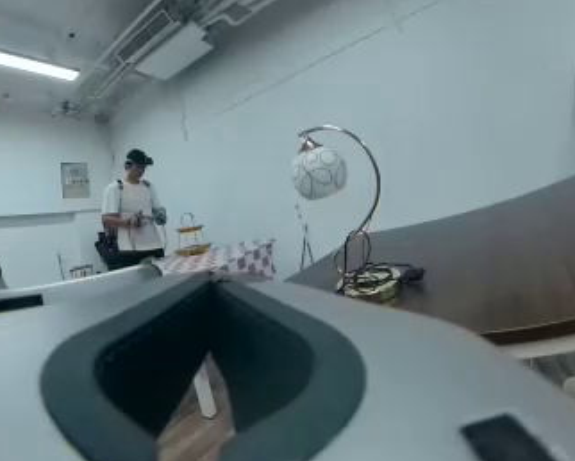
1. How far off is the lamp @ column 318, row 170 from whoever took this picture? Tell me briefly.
The camera is 1.9 ft from the lamp @ column 318, row 170.
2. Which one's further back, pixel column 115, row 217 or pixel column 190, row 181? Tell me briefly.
Looks like pixel column 190, row 181.
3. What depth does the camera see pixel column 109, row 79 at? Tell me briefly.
I'd say 8.4 ft.
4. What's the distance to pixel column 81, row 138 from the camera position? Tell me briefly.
It's 10.4 ft away.
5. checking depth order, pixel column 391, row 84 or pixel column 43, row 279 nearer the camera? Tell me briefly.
Pixel column 391, row 84.
